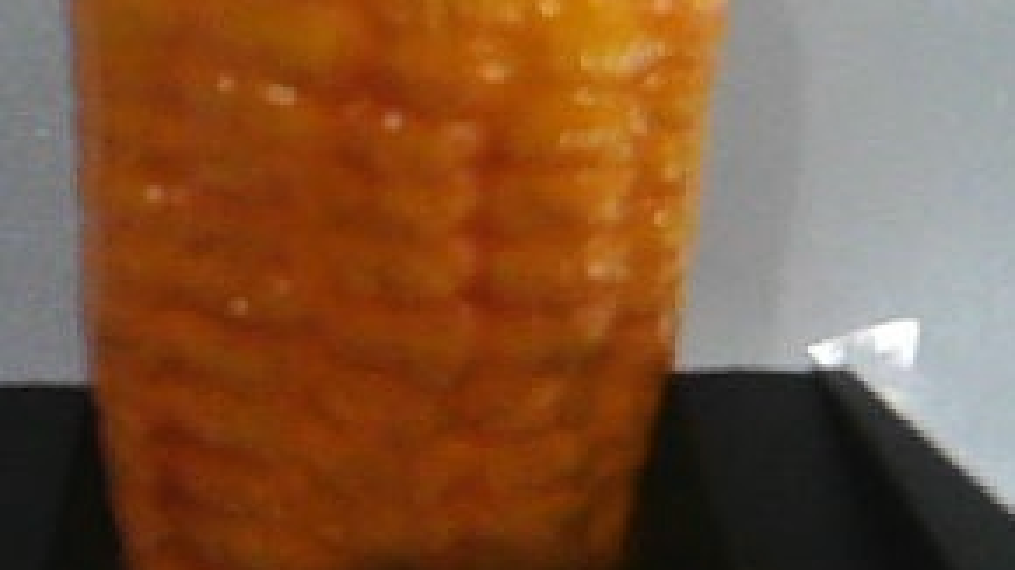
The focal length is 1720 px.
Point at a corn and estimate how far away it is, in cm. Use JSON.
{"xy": [418, 50], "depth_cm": 9.6}
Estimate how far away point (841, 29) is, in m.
0.143
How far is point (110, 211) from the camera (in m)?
0.104
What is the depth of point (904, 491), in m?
0.095
